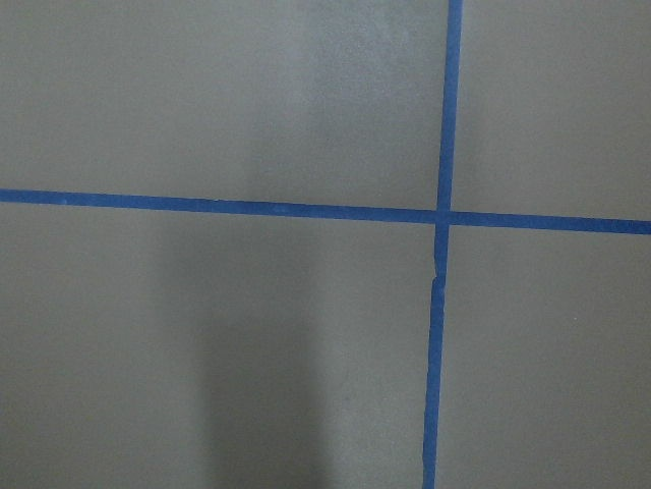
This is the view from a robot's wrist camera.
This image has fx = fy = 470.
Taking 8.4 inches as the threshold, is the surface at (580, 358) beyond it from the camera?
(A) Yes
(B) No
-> (A)
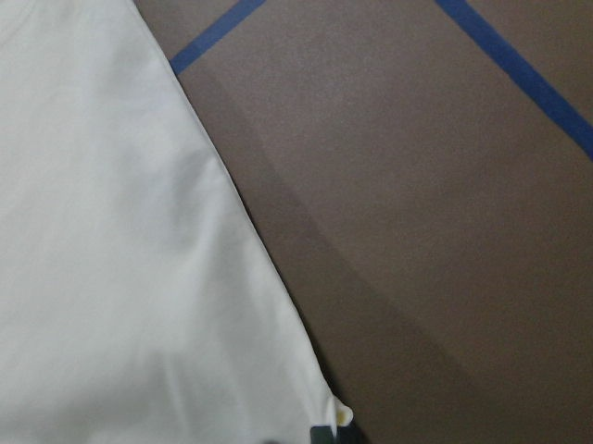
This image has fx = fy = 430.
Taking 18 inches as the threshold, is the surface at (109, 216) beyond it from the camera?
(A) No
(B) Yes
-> (A)
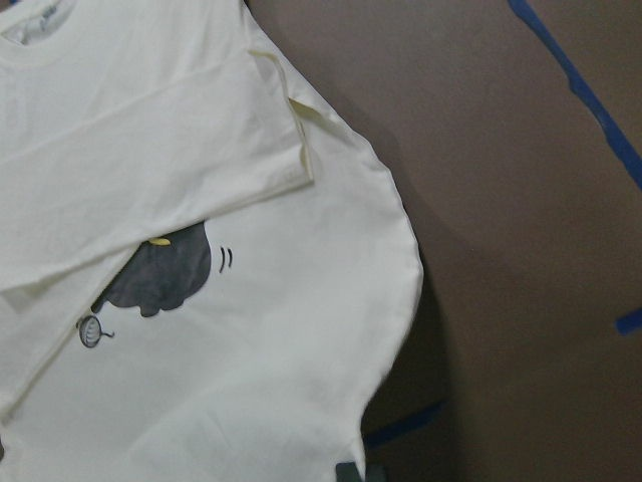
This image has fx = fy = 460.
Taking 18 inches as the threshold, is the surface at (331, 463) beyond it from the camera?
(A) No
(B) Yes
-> (A)
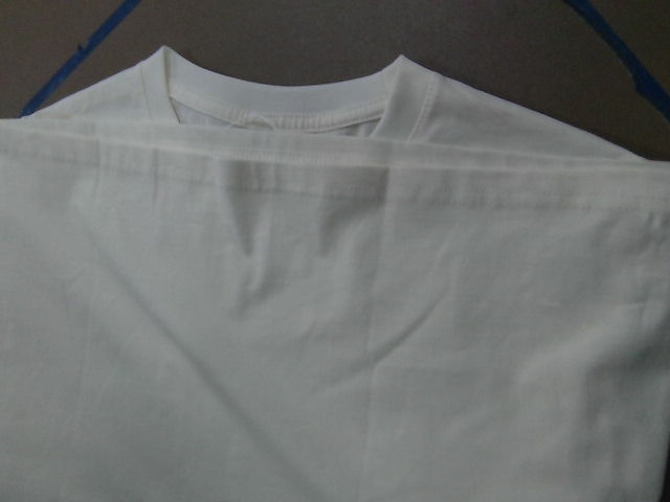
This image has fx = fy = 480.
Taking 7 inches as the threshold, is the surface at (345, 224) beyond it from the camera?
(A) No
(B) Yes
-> (B)
